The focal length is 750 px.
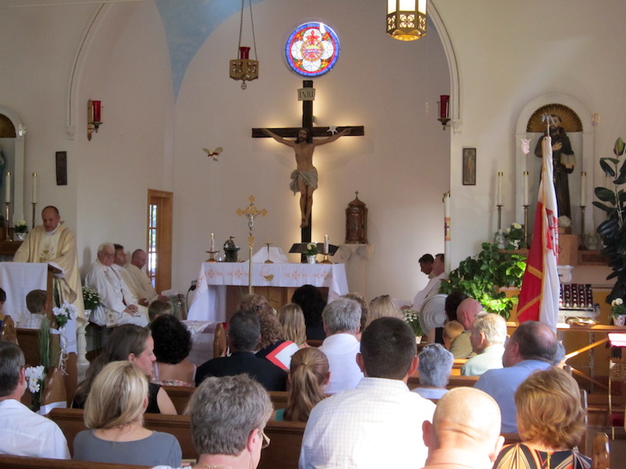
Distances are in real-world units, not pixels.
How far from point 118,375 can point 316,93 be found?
32.7 feet

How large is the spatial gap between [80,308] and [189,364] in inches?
183

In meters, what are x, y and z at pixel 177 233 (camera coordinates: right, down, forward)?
(-2.29, -0.02, 12.75)

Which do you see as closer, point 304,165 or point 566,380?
point 566,380

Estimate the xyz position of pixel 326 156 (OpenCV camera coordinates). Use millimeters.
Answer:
(227, -1261, 12242)

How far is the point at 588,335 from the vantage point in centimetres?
785

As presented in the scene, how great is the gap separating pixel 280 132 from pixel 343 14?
216 cm

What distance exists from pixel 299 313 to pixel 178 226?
8.18m

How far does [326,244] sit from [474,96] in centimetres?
274

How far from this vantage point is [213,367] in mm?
3946

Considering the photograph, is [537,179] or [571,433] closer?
[571,433]

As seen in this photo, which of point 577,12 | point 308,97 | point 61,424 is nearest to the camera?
point 61,424

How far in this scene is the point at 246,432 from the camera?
2229mm

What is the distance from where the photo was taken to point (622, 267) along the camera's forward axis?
7310 millimetres

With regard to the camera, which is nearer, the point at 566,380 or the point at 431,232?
the point at 566,380

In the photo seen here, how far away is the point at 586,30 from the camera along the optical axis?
8188 millimetres

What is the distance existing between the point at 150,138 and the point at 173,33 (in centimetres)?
174

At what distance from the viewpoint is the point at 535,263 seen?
657cm

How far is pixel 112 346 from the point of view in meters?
3.67

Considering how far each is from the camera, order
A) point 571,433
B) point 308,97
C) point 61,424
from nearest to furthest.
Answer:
point 571,433, point 61,424, point 308,97

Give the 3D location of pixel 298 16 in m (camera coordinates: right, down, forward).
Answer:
(-0.24, -3.55, 12.27)

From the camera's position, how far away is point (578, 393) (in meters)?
2.62

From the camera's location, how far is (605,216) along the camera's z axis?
26.5 feet
